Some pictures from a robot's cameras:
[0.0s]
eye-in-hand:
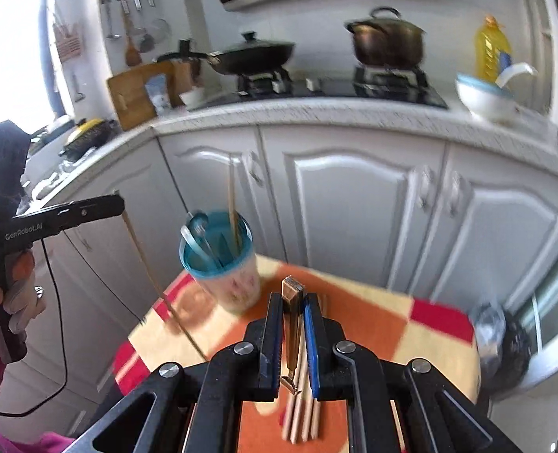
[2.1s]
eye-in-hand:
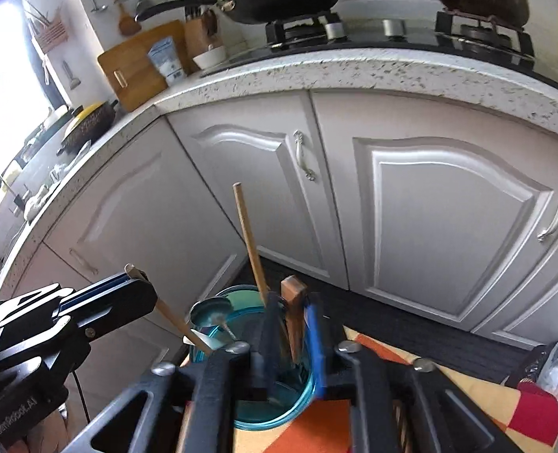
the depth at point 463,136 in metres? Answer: 0.223 m
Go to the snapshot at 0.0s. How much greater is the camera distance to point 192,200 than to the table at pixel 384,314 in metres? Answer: 0.567 m
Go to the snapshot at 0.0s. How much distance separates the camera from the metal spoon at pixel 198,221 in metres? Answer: 0.383 m
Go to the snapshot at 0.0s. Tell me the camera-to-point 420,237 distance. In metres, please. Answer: 0.547 m
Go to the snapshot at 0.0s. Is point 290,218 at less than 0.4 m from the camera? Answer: no
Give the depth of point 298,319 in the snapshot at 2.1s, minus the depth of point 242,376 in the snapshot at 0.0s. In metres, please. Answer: 0.046 m
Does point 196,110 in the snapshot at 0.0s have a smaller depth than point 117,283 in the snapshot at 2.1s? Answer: no
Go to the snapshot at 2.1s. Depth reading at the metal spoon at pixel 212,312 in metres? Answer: 0.191 m
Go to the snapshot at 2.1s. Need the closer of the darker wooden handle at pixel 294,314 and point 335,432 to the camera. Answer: the darker wooden handle at pixel 294,314
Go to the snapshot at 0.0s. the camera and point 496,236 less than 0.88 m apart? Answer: yes
